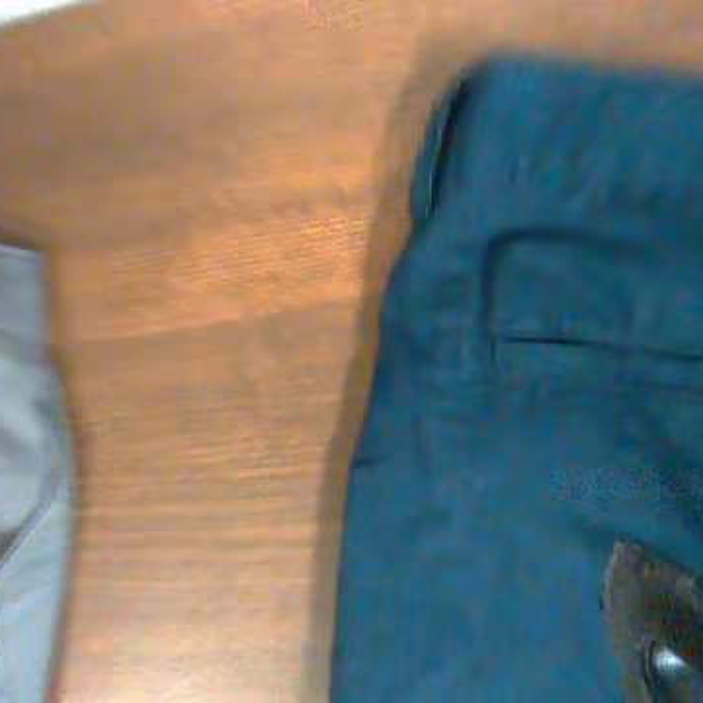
- left or right the navy cloth seen at (649, 368): right
- range to the navy cloth seen at (649, 368) (millimeters): 217
